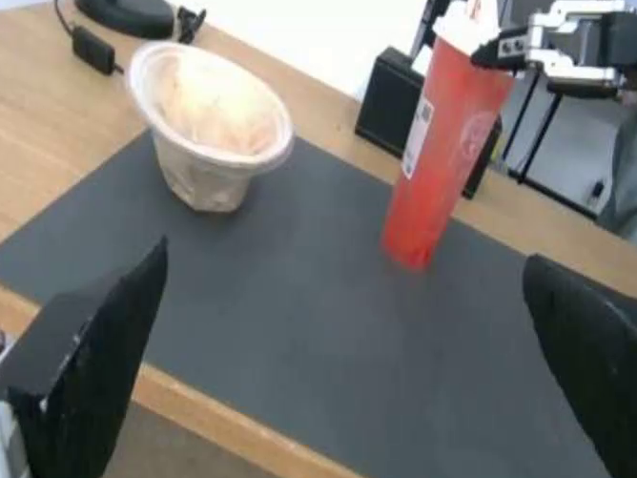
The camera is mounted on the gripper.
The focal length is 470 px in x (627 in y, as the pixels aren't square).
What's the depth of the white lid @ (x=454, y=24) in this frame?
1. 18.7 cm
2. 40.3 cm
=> 2. 40.3 cm
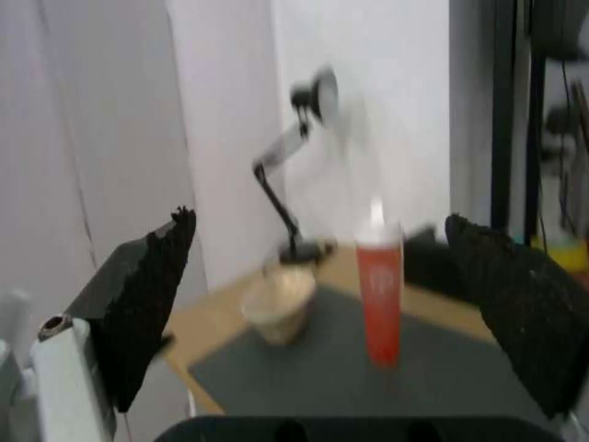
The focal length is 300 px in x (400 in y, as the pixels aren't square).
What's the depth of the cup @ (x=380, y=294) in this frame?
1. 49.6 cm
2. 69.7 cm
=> 1. 49.6 cm
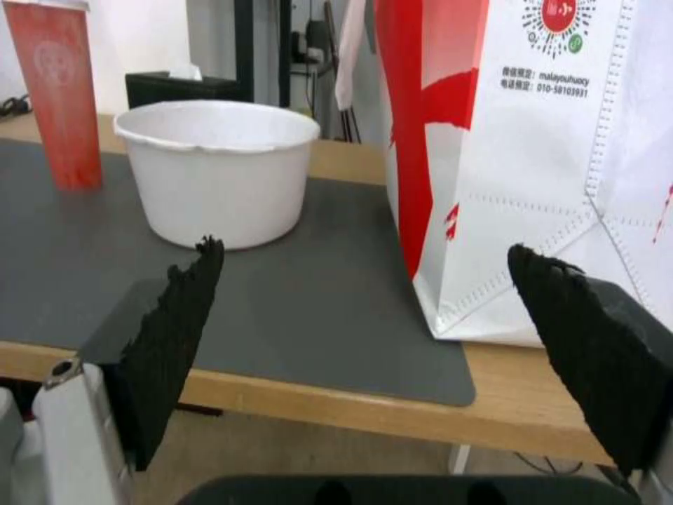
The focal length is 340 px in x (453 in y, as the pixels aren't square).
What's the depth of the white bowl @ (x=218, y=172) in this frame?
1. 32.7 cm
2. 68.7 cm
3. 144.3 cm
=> 1. 32.7 cm
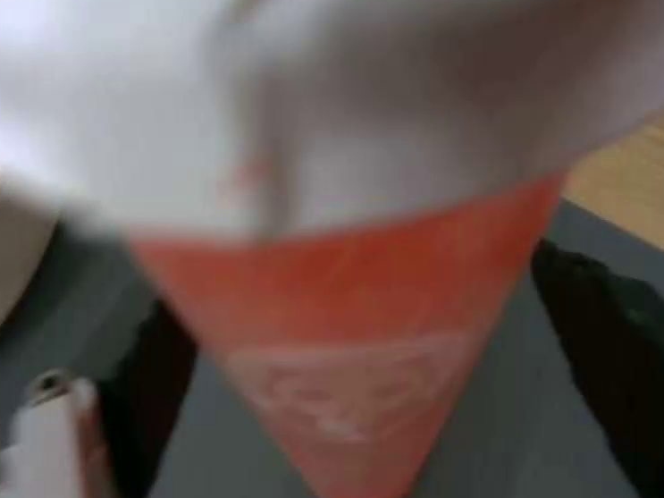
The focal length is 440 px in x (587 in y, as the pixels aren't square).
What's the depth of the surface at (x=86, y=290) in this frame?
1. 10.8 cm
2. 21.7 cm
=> 2. 21.7 cm
